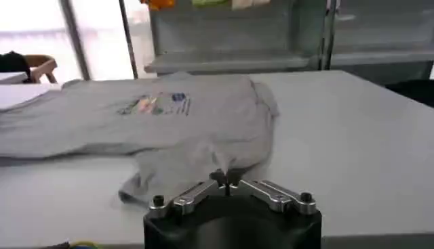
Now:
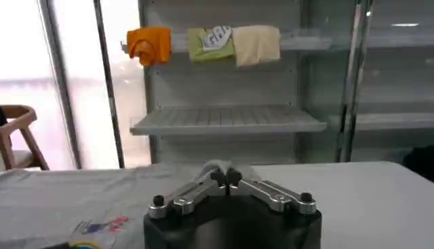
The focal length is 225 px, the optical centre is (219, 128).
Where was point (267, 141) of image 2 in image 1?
hidden
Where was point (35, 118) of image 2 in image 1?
[56, 66]
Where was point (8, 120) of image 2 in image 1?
[31, 68]
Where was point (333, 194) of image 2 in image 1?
[291, 83]
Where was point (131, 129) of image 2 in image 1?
[145, 67]
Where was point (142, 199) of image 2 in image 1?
[169, 87]
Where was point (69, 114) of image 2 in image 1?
[83, 62]
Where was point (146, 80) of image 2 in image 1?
[153, 28]
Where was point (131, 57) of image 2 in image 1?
[141, 2]
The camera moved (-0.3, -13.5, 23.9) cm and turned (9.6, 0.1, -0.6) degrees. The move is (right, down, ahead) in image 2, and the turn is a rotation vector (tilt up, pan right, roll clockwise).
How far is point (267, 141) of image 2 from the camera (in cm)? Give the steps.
Match in image 1: hidden, so can't triangulate
Depth ~ 140.6 cm
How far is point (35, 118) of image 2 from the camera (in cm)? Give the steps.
Match in image 1: (56, 66)
Lens distortion: small
Without the rotation = (56, 66) rotated by (-9.6, -0.1, 0.6) degrees = (61, 103)
Disparity in x = 61 - 35 = 26 px
Pixels from centre = 61 - 219 = -158 px
Depth = (focal length * move right - pixels from centre * move ahead) / disparity = (225 * (-0.3) - (-158) * 23.9) / 26 = (-67.5 - (-3776.2)) / 26 = 3708.7 / 26 = 142.6 cm
